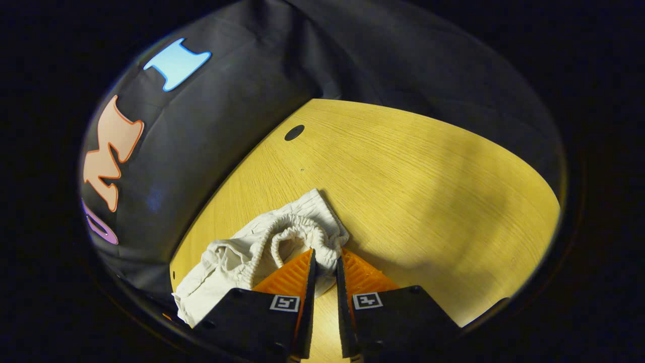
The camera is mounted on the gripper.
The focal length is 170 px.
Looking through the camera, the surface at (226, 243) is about 13.9 centimetres away.
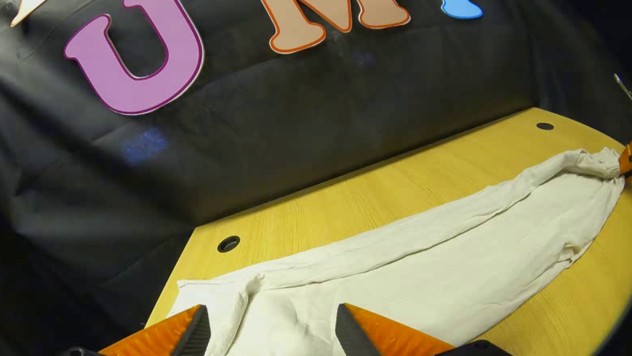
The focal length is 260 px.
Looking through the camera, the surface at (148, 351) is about 6.5 centimetres away.
